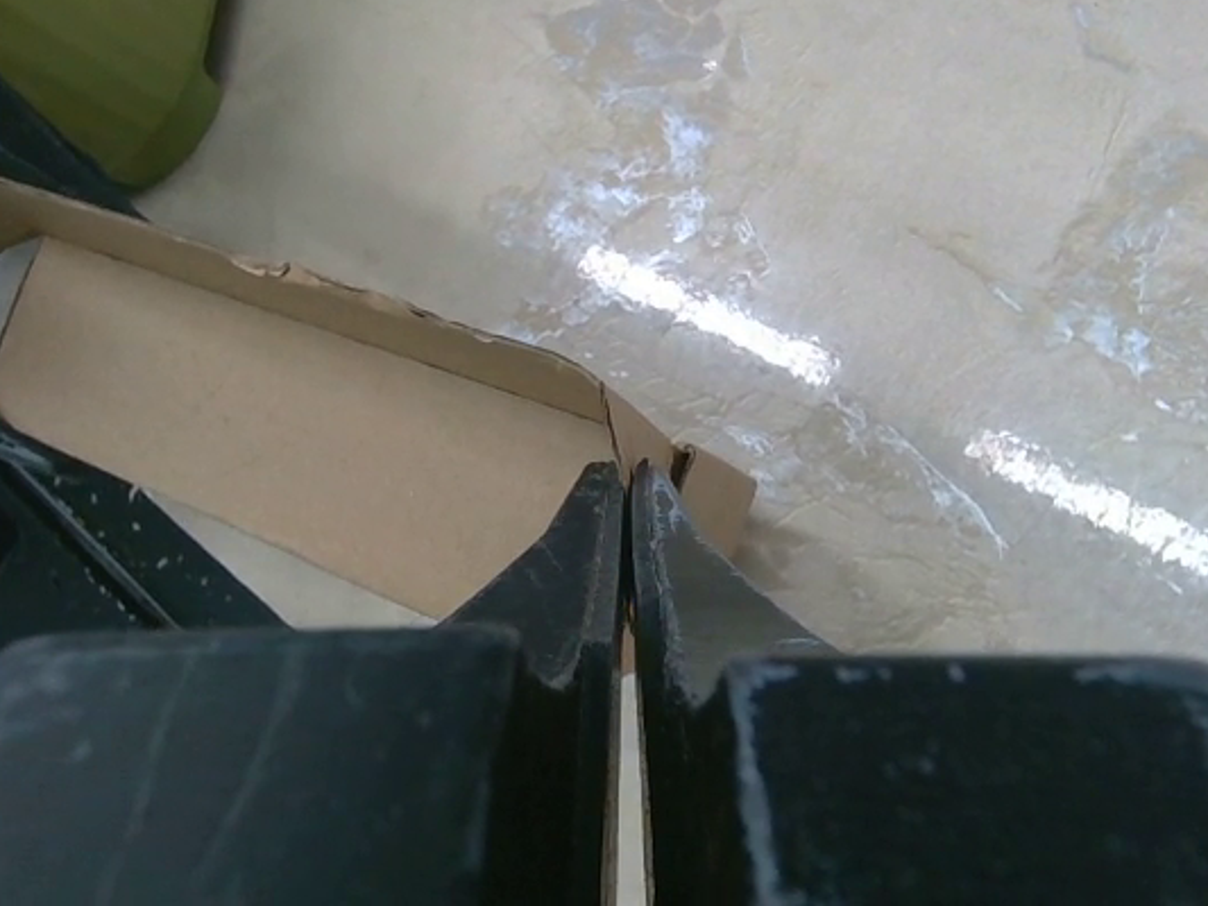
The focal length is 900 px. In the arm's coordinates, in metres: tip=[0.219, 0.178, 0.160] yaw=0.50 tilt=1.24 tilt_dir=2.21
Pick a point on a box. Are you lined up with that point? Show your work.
Box: pixel (384, 440)
Going straight down, the gripper lands at: (817, 577)
Offset right in the image ≈ -0.063 m
Offset up in the image ≈ 0.018 m
Image right, in the arm's axes = (cos(yaw), sin(yaw)) = (cos(0.50), sin(0.50)) = (0.878, 0.479)
Image up, in the arm's axes = (-sin(yaw), cos(yaw)) = (-0.479, 0.878)
Move = offset right × image right + offset up × image up = -0.063 × (0.878, 0.479) + 0.018 × (-0.479, 0.878) = (-0.064, -0.014) m
Goal = tip + move = (0.219, 0.178) + (-0.064, -0.014) = (0.155, 0.164) m
Distance to move = √((-0.064)² + (-0.014)²) = 0.066 m
Lined up (within 0.02 m)? 0.066 ≥ 0.02, so no
